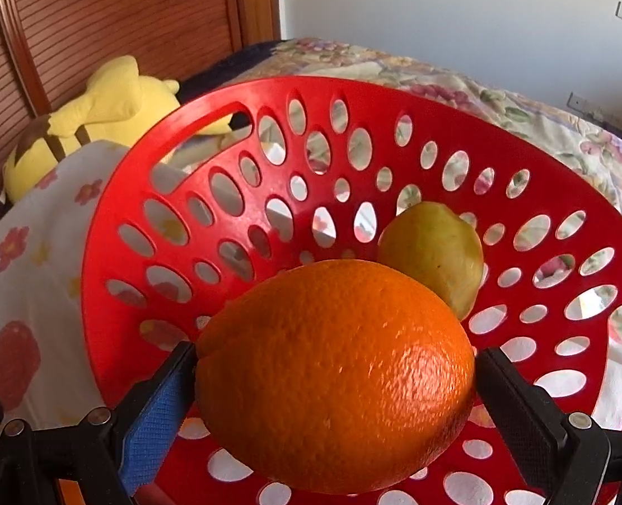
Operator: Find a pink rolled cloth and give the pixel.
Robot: pink rolled cloth not visible
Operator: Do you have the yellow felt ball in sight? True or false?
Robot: false
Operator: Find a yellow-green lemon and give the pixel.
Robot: (433, 251)
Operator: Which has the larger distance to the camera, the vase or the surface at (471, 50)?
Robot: no vase in view
